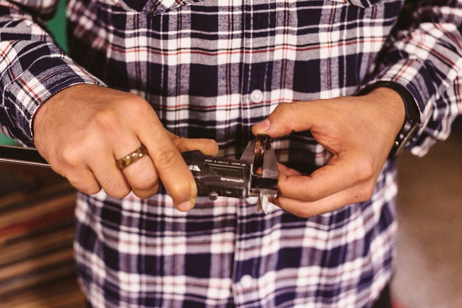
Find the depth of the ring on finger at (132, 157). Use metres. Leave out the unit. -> 0.297
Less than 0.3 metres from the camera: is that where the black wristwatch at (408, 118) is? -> no
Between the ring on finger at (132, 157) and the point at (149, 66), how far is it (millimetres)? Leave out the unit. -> 112
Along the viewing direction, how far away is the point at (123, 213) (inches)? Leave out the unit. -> 16.1
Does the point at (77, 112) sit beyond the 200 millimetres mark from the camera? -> yes
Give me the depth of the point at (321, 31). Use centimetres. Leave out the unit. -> 38.3
